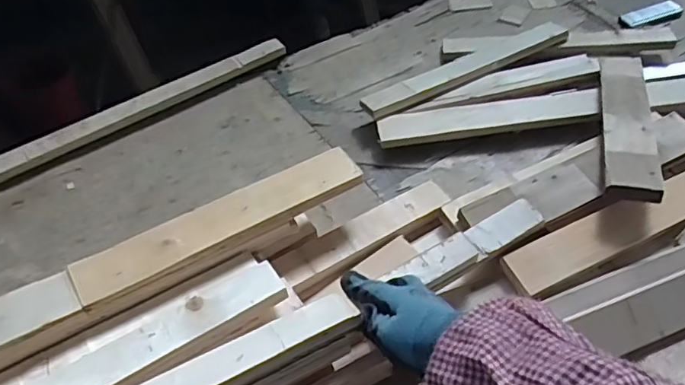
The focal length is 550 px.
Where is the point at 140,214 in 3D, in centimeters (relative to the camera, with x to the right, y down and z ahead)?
(-24.1, 2.7, 68.3)

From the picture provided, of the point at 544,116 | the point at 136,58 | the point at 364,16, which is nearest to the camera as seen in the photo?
the point at 544,116

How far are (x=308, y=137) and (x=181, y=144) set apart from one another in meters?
0.170

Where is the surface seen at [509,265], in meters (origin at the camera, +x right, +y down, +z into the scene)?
(0.166, 0.072, 0.537)

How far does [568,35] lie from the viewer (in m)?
0.813

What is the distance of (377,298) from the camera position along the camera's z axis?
1.454 feet

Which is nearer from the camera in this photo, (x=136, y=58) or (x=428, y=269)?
(x=428, y=269)

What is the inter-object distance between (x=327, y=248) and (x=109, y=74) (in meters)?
1.034

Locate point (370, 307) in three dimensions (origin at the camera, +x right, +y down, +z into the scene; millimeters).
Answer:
(23, 93, 444)

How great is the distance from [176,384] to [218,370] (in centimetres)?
3.0

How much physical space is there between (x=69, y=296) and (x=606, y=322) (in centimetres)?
50.1

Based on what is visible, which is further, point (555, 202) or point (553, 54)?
point (553, 54)

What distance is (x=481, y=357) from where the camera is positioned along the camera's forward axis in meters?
0.317

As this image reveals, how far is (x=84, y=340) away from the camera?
0.491 meters

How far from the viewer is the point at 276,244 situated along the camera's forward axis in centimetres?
57.0

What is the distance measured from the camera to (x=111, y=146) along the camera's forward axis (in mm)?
763

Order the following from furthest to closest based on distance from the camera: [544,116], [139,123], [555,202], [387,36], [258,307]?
1. [387,36]
2. [139,123]
3. [544,116]
4. [555,202]
5. [258,307]

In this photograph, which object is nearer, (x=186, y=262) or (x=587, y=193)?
(x=186, y=262)

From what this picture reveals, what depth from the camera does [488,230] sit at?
0.547m

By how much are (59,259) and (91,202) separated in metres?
0.083

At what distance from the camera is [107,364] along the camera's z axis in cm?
44.7

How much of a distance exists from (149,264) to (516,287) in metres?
0.346

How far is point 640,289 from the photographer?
0.522 m
